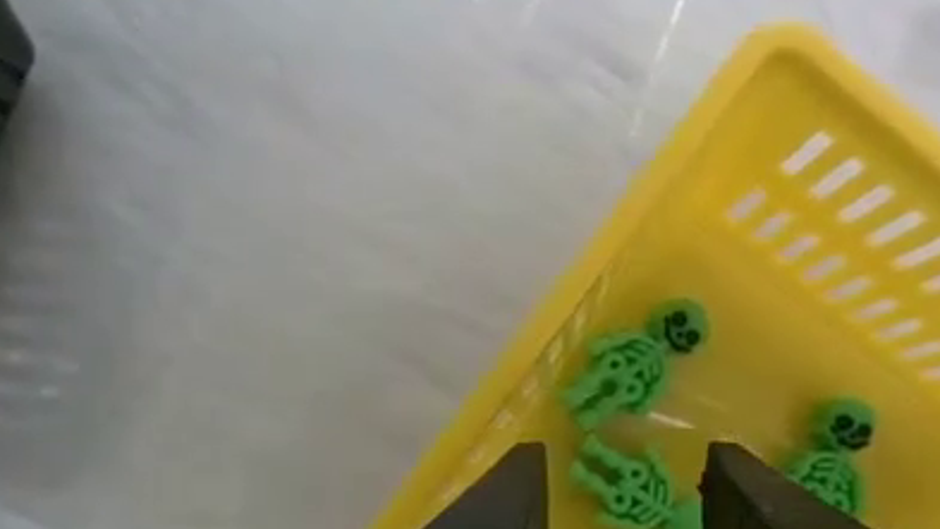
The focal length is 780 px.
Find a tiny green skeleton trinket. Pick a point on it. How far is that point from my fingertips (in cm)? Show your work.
Where the fingertips would meet: at (646, 486), depth ≈ 10.9 cm
Tiny green skeleton trinket: at (618, 386), depth ≈ 15.9 cm
Ahead = object depth − fingertip depth = 15.9 − 10.9 = 5.0 cm
Right of the fingertips ≈ -0.1 cm
Down from the fingertips ≈ -1.2 cm
Straight-line distance = √(ahead² + right² + down²) = √(5.0² + (-0.1)² + (-1.2)²) = 5.1 cm
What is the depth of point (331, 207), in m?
0.17
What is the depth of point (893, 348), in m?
0.17
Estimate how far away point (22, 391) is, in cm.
15.8
